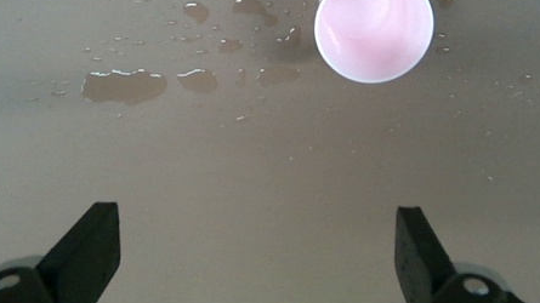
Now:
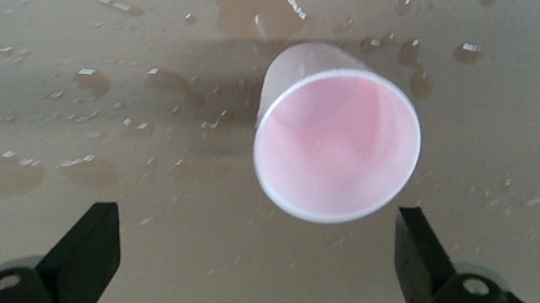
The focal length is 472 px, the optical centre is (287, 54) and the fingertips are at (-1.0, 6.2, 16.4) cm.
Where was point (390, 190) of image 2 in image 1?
[416, 60]
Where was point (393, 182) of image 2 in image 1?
[418, 53]
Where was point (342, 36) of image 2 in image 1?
out of view
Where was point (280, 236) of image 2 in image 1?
[343, 127]
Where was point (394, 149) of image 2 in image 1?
[418, 31]
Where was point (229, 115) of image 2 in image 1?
[297, 30]
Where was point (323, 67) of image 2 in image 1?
out of view
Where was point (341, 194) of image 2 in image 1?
[382, 67]
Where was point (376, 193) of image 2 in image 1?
[406, 63]
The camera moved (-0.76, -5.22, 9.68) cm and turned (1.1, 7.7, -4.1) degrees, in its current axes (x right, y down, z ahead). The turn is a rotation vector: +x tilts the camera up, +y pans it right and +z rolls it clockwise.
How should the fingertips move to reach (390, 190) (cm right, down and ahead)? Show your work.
Match in image 1: (416, 60)
Lens distortion: small
Without the rotation = (416, 60) rotated by (-1.1, -7.7, 4.1) degrees = (349, 76)
Shift in y = 76 - 190 = -114 px
Pixels from centre = 76 - 54 = 22 px
Depth = (focal length * move down - pixels from centre * move ahead) / shift = (472 * (-5.22) - 22 * 9.68) / (-114) = (-2463.84 - 212.96) / (-114) = -2676.8 / (-114) = 23.5 cm
Right of the camera = (x - centre x) * depth / focal length = (390 - 287) * 23.5 / 472 = 5.1 cm
Down from the camera = (y - centre y) * depth / focal length = (190 - 54) * 23.5 / 472 = 6.8 cm
From the fingertips = (right, down, depth) - fingertips = (5.1, 6.8, 23.5) - (-1.0, 6.2, 16.4) = (6.1, 0.6, 7.1) cm
Would closing now pinch that exact spot? no
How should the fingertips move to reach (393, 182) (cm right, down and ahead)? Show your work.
Match in image 1: (418, 53)
Lens distortion: small
Without the rotation = (418, 53) rotated by (-1.1, -7.7, 4.1) degrees = (351, 69)
Shift in y = 69 - 182 = -113 px
Pixels from centre = 69 - 54 = 15 px
Depth = (focal length * move down - pixels from centre * move ahead) / shift = (472 * (-5.22) - 15 * 9.68) / (-113) = (-2463.84 - 145.2) / (-113) = -2609.04 / (-113) = 23.1 cm
Right of the camera = (x - centre x) * depth / focal length = (393 - 287) * 23.1 / 472 = 5.2 cm
Down from the camera = (y - centre y) * depth / focal length = (182 - 54) * 23.1 / 472 = 6.3 cm
From the fingertips = (right, down, depth) - fingertips = (5.2, 6.3, 23.1) - (-1.0, 6.2, 16.4) = (6.2, 0.1, 6.7) cm
Would closing now pinch that exact spot? no
